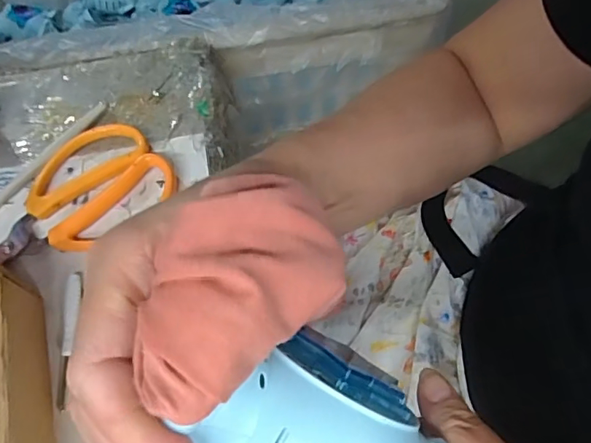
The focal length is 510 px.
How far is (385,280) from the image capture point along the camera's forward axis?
465 millimetres

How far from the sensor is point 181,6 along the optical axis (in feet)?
2.624

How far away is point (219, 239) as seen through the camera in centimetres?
15.1

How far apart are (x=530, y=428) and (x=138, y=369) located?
0.351 meters

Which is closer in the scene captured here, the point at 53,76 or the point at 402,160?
the point at 402,160

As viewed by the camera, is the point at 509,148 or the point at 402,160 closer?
the point at 402,160

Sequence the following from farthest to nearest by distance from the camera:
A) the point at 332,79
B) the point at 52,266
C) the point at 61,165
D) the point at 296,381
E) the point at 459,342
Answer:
the point at 332,79 > the point at 459,342 > the point at 61,165 > the point at 52,266 > the point at 296,381

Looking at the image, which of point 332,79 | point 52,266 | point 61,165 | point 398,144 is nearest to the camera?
point 398,144

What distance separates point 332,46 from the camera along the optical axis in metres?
0.483

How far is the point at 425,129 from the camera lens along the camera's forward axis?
0.919 ft

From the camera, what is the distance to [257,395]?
16.0 cm

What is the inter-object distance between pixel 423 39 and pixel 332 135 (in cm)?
28.8

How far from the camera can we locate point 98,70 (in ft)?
1.372

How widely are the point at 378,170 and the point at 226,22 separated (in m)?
0.260

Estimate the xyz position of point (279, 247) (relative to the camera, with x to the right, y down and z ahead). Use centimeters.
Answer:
(-0.5, 0.8, 15.7)

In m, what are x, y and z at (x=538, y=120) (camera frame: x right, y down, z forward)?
(0.147, -0.061, 0.309)

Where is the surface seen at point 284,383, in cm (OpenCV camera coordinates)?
(-0.3, 5.1, 16.1)

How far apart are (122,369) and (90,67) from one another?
0.344 m

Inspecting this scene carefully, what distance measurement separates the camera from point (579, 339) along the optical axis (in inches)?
13.21

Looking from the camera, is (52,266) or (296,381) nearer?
(296,381)

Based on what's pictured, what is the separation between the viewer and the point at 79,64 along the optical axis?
0.418 meters

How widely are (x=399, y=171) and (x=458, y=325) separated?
0.736 ft

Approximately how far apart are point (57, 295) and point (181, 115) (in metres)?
0.159
